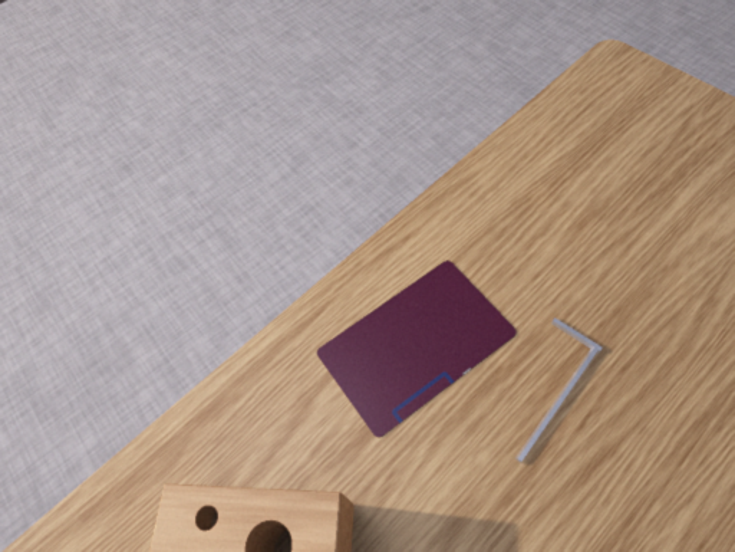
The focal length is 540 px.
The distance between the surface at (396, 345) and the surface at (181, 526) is 12.2 cm.
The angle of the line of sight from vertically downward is 29°.
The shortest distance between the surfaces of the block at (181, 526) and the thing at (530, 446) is 7.3 cm.
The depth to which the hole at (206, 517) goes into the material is 1.7 cm.
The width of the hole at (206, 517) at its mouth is 0.9 cm.
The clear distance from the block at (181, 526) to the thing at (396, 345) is 3.0 cm.
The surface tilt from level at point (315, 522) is 0°.
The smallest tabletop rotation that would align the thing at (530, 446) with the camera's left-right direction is 50°.
